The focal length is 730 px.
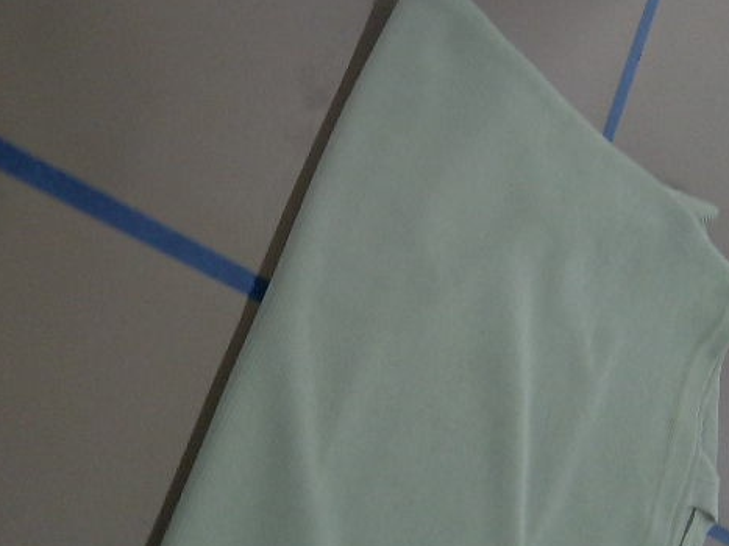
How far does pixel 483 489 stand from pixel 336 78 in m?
0.208

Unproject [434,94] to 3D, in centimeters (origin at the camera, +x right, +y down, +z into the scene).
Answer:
(3.4, -8.6, 34.5)

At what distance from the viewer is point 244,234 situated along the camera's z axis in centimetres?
28.9

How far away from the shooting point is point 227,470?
286 millimetres

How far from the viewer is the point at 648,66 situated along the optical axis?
44.4 cm

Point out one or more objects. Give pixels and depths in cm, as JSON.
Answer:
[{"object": "fabric", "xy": [490, 386], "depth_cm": 36.3}]

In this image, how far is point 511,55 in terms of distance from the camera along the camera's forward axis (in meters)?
0.374

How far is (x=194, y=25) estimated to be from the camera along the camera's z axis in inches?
10.94

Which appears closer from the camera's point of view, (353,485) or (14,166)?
(14,166)

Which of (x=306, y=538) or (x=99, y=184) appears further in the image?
(x=306, y=538)

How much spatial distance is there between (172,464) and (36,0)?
17.2 centimetres

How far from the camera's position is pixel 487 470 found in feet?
1.182

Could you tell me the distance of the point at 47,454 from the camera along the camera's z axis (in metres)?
0.250

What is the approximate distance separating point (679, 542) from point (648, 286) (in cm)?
16.3

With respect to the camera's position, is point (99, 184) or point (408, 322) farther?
point (408, 322)

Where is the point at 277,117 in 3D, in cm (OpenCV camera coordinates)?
(-3.6, -6.4, 29.8)

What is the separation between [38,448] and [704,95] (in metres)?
0.446

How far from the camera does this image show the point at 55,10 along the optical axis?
0.249m
